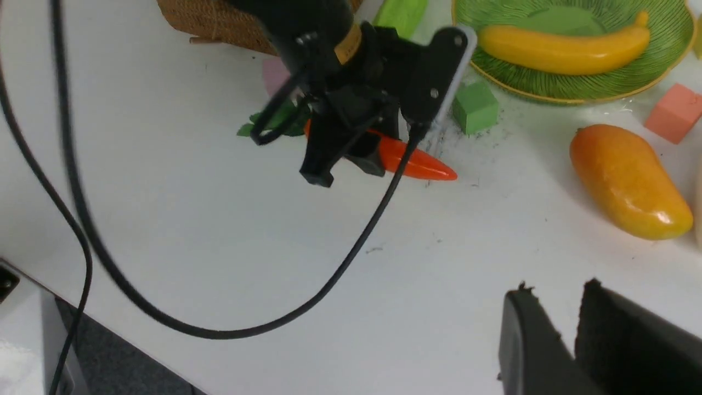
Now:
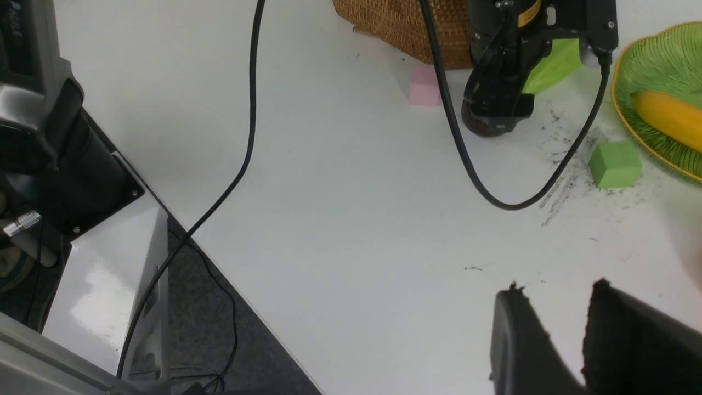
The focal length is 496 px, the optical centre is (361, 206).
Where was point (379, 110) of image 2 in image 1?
[242, 118]
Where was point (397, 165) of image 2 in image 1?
[275, 169]
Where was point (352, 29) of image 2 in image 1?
[190, 40]
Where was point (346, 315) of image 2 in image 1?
[264, 337]
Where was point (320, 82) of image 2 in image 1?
[174, 105]
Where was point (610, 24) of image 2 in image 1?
moved
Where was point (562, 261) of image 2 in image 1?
[452, 215]
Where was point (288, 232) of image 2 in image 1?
[183, 273]
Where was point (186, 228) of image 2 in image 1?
[75, 304]
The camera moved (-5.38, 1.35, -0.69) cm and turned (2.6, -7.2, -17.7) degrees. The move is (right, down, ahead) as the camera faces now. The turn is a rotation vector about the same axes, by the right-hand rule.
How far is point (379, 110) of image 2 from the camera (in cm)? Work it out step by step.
Same point in image 1: (242, 118)
Lens distortion: small
Corrected for the turn = (242, 118) rotated by (-2.6, 7.2, 17.7) degrees = (334, 120)
Shift in x = 334 - 379 = -45 px
Pixels from centre = 334 - 361 = -27 px
Depth = (focal length * move right - pixels from centre * move ahead) / shift = (496 * (-5.38) - (-27) * (-0.69)) / (-45) = (-2668.48 - 18.63) / (-45) = -2687.11 / (-45) = 59.7 cm
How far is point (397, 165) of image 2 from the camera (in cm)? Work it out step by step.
Same point in image 1: (275, 169)
Lens distortion: small
Corrected for the turn = (275, 169) rotated by (-2.6, 7.2, 17.7) degrees = (349, 177)
Shift in x = 349 - 397 = -48 px
Pixels from centre = 349 - 361 = -12 px
Depth = (focal length * move right - pixels from centre * move ahead) / shift = (496 * (-5.38) - (-12) * (-0.69)) / (-48) = (-2668.48 - 8.28) / (-48) = -2676.76 / (-48) = 55.8 cm
